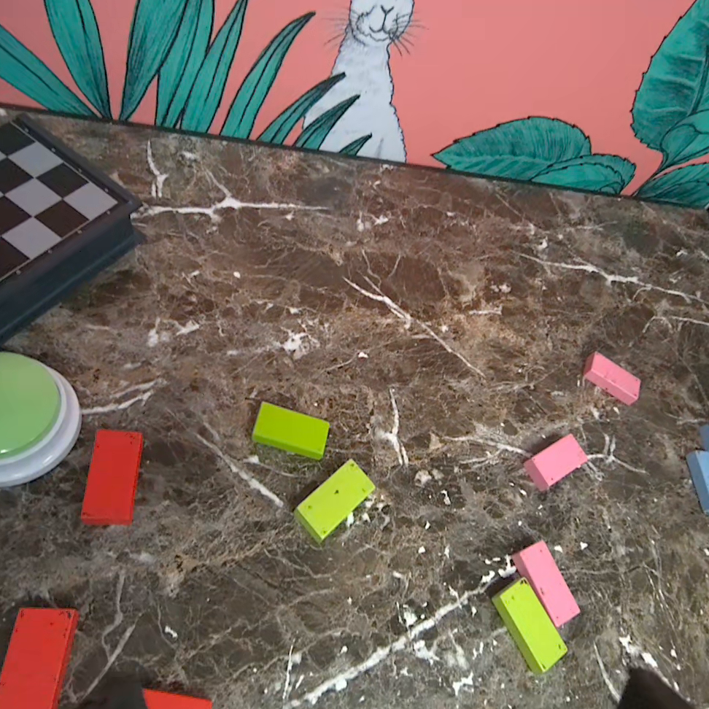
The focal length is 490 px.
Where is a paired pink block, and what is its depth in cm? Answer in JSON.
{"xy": [535, 561], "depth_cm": 41.2}
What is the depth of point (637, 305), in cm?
63.3
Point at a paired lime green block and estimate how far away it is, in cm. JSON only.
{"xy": [540, 642], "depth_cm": 38.1}
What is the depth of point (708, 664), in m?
0.439
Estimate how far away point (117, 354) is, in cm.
39.1
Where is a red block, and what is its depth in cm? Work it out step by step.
Pixel: (44, 630)
Edges: (3, 664), (62, 680)
Size in the image = √((62 - 3)² + (680 - 664)²) = 61 px
Physical size ≈ 3.3 cm
Distance from the camera = focal length · physical size / size in the image = 490 · 3.3 / 61 = 26.5 cm
